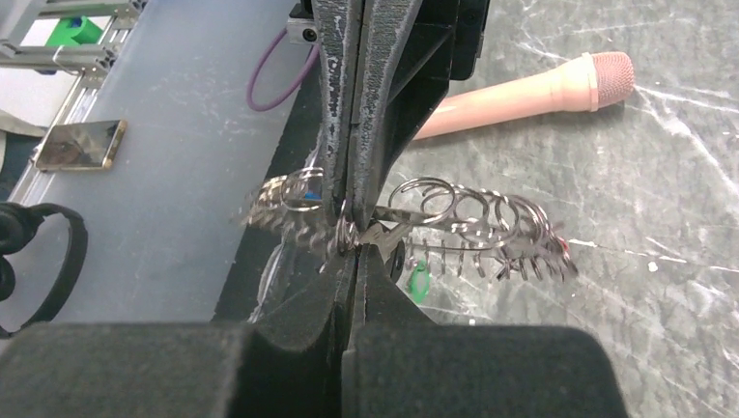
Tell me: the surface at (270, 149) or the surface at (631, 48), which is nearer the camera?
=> surface at (631, 48)
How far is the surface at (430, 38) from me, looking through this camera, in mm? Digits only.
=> 141
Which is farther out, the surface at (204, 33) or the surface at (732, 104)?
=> surface at (204, 33)
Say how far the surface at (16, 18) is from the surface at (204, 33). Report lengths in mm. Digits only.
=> 448
